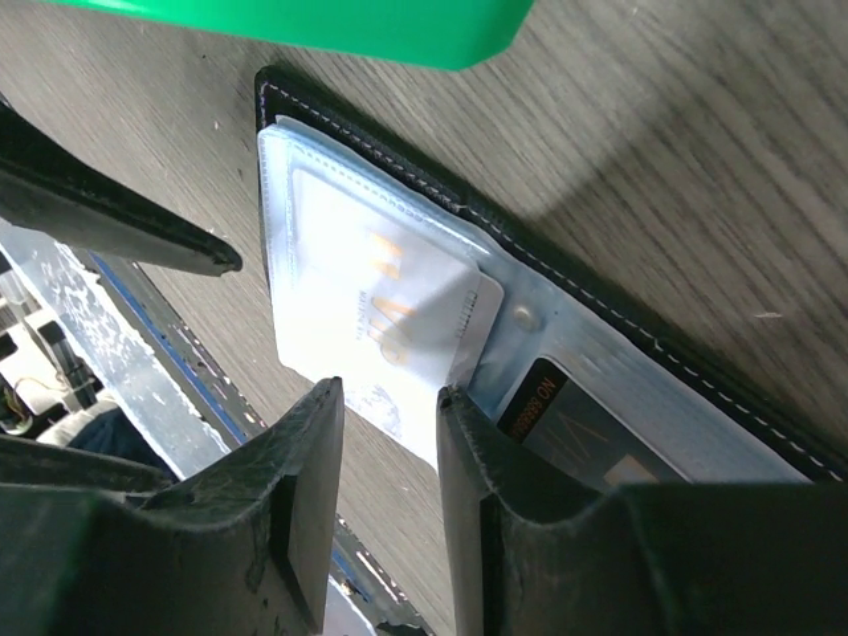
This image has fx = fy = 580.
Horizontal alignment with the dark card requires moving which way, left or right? Right.
